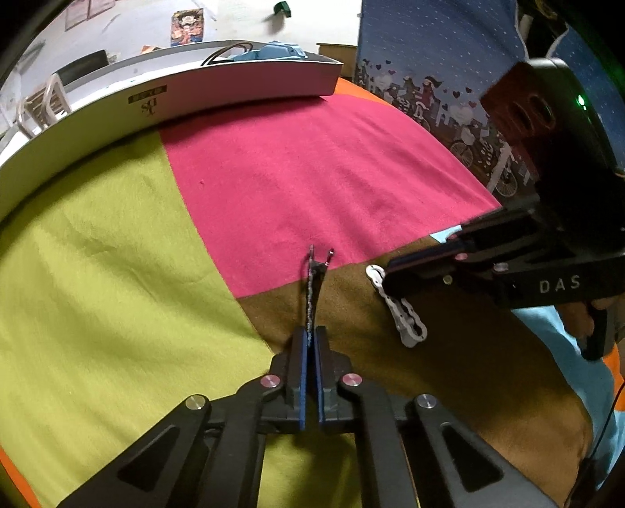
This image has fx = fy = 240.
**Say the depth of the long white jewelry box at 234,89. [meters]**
0.120 m from the camera.

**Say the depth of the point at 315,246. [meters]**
0.135 m from the camera.

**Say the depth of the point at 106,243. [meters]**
0.092 m from the camera.

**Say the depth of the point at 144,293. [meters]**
0.096 m from the camera.

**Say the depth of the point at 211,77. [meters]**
0.101 m from the camera.

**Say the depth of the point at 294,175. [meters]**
0.144 m from the camera.

